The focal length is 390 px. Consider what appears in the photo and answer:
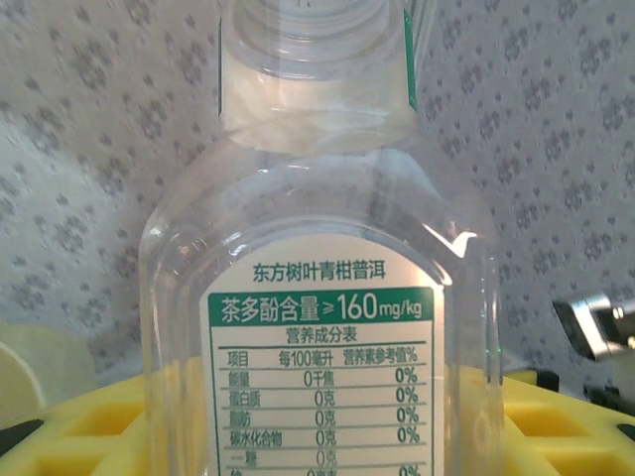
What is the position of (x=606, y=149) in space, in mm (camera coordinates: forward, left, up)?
(563, -416, 131)

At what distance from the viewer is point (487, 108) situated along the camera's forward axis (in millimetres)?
671

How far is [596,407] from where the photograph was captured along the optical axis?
0.07 m

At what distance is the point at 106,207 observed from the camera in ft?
1.62

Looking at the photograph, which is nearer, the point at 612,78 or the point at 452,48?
the point at 612,78

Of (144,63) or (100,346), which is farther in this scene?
(100,346)

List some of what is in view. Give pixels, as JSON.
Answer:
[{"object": "bottle", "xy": [317, 297]}]

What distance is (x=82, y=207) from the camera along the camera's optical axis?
1.552 feet

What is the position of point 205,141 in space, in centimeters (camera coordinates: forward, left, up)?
(54.7, 16.4, 13.7)

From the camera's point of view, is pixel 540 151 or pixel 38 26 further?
pixel 540 151

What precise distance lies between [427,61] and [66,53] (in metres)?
0.58

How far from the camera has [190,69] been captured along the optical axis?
1.597ft

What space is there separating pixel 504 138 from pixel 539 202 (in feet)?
0.41

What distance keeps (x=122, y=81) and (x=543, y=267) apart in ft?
2.30

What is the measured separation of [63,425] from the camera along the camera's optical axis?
0.06 metres

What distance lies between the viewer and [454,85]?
2.299 ft

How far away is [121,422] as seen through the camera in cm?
7.2

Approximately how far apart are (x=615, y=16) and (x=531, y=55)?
10.8 centimetres
